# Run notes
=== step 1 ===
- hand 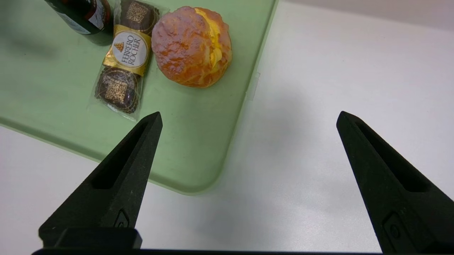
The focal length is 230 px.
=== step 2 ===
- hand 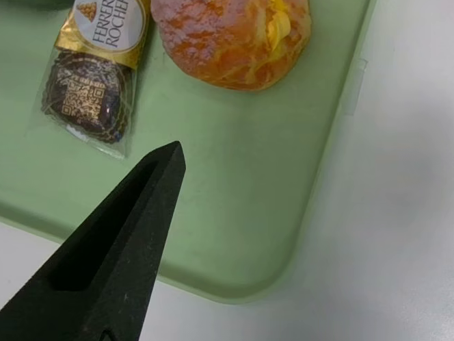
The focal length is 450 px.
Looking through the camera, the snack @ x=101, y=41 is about 23.8cm away.
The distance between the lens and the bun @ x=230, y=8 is 19.2cm.
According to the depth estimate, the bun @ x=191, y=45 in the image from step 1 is 19.4cm from the camera.
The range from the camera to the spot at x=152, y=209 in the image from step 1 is 23.9cm.
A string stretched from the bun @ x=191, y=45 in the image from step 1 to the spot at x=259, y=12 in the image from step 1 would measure 10.2cm.
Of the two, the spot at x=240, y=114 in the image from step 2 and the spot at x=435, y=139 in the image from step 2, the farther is the spot at x=240, y=114 in the image from step 2.
